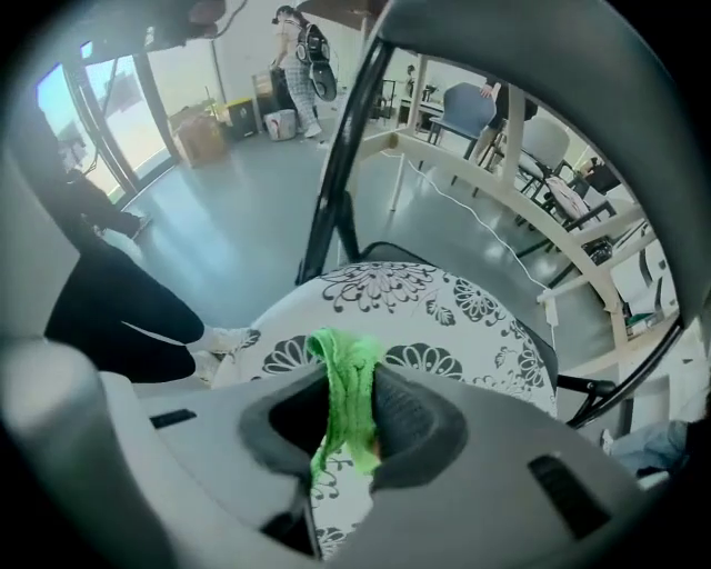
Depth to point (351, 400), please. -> about 8.3 cm
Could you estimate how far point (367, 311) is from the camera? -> about 16.3 cm
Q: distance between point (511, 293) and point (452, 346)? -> about 87.8 cm
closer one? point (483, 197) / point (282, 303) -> point (282, 303)
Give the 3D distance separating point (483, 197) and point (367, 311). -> about 154.9 cm
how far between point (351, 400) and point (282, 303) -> about 10.5 cm
